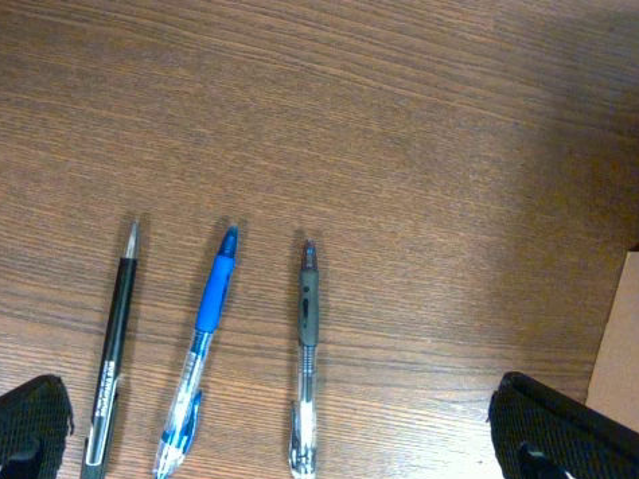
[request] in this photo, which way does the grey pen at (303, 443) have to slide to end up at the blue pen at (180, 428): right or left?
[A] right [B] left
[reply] [B] left
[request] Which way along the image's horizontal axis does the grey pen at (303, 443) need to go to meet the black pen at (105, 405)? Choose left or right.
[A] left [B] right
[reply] [A] left
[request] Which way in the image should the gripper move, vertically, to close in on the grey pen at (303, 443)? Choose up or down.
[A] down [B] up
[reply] [A] down
